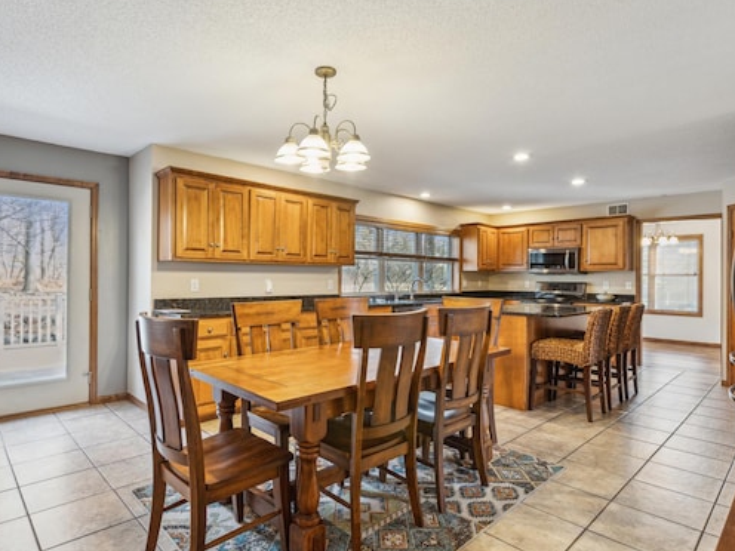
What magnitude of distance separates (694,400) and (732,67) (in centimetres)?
339

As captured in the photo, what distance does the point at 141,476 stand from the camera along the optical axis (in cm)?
271

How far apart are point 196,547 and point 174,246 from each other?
271cm

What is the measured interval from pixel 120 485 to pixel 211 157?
2.98 m

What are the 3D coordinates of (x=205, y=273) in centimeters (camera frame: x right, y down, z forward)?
(-158, -2, 430)

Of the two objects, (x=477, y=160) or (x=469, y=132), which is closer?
(x=469, y=132)

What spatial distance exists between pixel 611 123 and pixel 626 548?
2873 millimetres

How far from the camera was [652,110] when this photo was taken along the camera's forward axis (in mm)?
3264

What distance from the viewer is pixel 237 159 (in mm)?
4475

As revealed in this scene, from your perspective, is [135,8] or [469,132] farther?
[469,132]

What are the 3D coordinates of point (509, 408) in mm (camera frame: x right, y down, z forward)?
(1356, 1282, 4377)

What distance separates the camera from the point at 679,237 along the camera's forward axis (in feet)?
28.4

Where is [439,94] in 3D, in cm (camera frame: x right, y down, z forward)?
(45, -116, 292)

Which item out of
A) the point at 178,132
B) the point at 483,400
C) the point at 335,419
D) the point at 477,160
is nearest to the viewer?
the point at 335,419

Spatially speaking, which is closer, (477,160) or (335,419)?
(335,419)

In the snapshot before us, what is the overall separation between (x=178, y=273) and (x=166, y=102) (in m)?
1.63

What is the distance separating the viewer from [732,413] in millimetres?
4204

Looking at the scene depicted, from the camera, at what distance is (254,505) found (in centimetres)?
216

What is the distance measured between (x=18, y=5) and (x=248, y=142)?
205 centimetres

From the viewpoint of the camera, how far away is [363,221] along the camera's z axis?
19.3 feet

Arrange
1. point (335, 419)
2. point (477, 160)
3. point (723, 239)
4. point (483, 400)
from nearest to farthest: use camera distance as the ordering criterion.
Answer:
1. point (335, 419)
2. point (483, 400)
3. point (477, 160)
4. point (723, 239)

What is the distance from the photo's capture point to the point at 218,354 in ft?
12.9

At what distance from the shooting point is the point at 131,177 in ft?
14.3
